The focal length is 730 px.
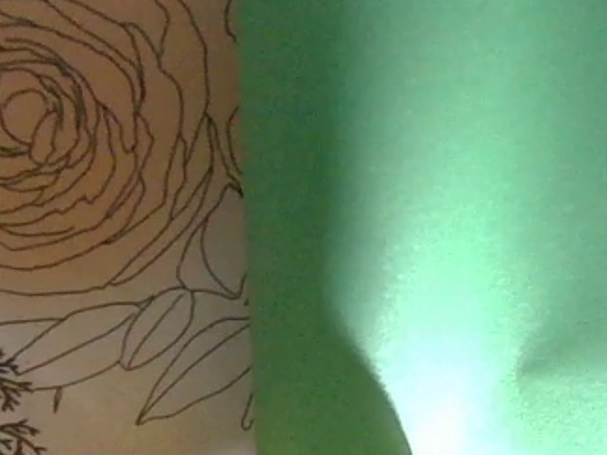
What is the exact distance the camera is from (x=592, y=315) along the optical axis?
0.095m

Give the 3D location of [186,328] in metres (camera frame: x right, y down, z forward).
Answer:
(-0.013, 0.011, 0.080)

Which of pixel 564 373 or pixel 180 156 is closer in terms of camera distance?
pixel 180 156

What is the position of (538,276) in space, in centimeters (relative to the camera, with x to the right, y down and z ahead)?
(2.9, 0.6, 9.0)

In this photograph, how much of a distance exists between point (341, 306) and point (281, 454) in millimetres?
20

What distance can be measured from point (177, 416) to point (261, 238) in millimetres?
24

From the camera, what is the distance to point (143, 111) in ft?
0.232

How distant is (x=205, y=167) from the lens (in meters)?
0.074

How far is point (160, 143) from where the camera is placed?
0.072 metres

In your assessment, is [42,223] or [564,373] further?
[564,373]

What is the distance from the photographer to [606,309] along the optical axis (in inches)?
3.74

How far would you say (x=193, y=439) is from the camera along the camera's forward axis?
85 mm

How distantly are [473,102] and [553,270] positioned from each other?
0.025m

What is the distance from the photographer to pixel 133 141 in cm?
7.1

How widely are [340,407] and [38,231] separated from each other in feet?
0.133

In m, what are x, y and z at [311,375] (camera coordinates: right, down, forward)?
(0.001, 0.017, 0.085)

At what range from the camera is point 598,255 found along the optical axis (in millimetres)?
92

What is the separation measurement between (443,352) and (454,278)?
10 mm

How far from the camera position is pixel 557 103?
3.24 inches
